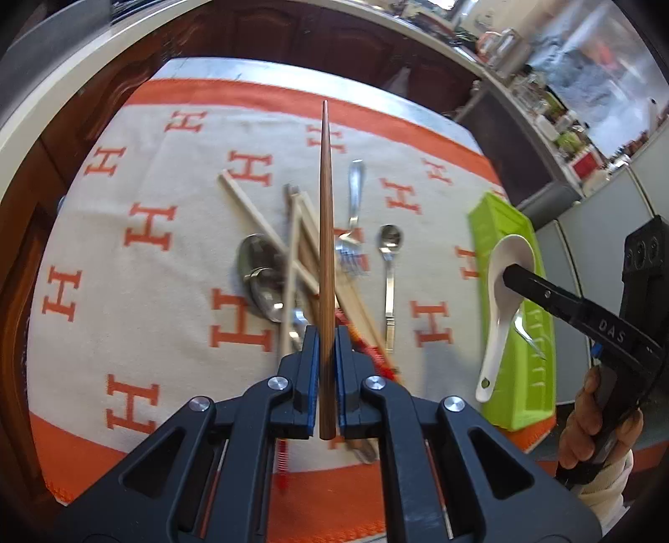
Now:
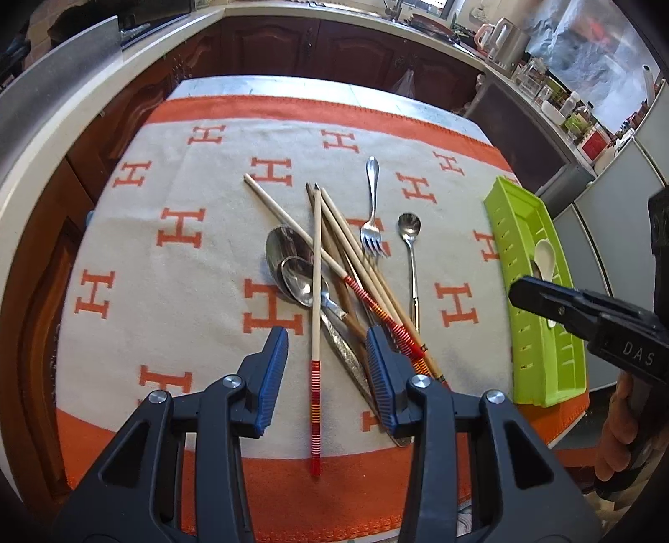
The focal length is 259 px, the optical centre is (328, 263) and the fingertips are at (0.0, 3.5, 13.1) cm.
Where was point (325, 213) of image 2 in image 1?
[304, 219]
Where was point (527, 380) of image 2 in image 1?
[496, 404]
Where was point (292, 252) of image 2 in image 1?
[265, 262]
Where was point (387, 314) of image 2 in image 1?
[360, 334]
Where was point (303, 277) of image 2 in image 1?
[275, 291]
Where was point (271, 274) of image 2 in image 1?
[241, 285]
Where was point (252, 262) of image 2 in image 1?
[222, 270]
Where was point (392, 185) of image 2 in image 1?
[376, 192]
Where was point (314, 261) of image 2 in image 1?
[287, 273]
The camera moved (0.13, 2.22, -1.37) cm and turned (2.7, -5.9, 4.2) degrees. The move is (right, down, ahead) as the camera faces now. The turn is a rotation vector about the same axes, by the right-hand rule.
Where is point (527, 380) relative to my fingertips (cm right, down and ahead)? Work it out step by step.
Same point in image 1: (496, 404)
Lens distortion: too large to triangulate
Estimated depth ≈ 19.3 cm
Right of the camera ≈ 21.5 cm
Down from the camera ≈ 12.7 cm
From the fingertips = (right, down, depth) - fingertips = (21.5, 12.7, 19.3) - (0.0, 3.5, 13.1) = (21.5, 9.2, 6.2) cm
Between the fingers? no
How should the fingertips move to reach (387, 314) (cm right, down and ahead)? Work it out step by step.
Same point in image 1: (360, 334)
Lens distortion: small
Corrected for the turn = (360, 334) rotated by (-2.7, 5.9, -4.2) degrees = (394, 345)
Disparity in y = 345 - 314 = 31 px
Pixels from centre = 345 - 263 = 82 px
Depth = (focal length × move down - pixels from centre × move ahead) / disparity = (259 × 2.22 - 82 × (-1.37)) / 31 = (574.98 - (-112.34)) / 31 = 687.32 / 31 = 22.2 cm
Right of the camera ≈ 5.3 cm
Down from the camera ≈ 4.6 cm
From the fingertips = (right, down, depth) - fingertips = (5.3, 4.6, 22.2) - (0.0, 3.5, 13.1) = (5.3, 1.1, 9.1) cm
Between the fingers? no
